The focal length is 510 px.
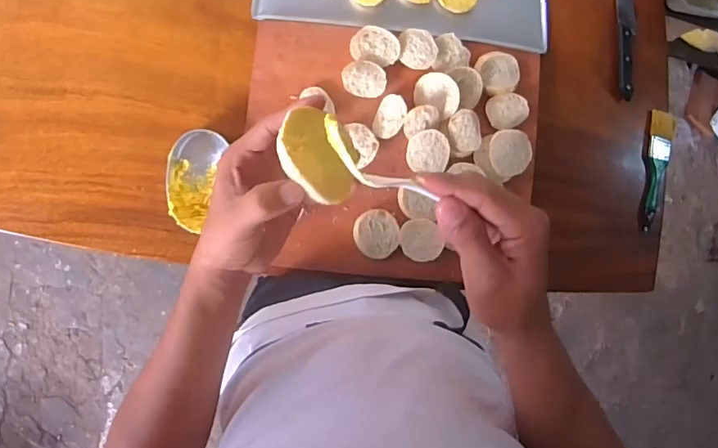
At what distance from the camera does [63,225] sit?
2.192 feet

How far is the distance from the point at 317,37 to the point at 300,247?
0.292m

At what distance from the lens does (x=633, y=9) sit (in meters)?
0.722

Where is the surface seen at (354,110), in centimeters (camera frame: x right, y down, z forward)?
(-0.5, -15.5, 67.9)

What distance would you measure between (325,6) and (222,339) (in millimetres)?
514

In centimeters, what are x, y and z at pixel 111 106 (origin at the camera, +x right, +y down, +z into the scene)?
(-36.5, -16.9, 66.6)

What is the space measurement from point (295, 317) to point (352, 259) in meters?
0.173

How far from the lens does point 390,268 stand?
27.30 inches

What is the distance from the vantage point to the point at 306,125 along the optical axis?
33.2 cm

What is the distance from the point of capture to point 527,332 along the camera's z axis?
1.097ft

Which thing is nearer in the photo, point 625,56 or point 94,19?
point 94,19

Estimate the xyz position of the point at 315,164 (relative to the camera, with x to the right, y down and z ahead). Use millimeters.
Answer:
(-29, -39, 330)

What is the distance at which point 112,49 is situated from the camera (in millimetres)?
657

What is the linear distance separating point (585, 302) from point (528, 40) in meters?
1.137

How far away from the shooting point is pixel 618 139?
0.758 meters

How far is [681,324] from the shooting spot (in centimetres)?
160.6

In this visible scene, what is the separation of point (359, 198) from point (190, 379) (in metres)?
0.381

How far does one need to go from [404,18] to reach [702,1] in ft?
2.969

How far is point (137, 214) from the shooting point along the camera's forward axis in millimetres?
681
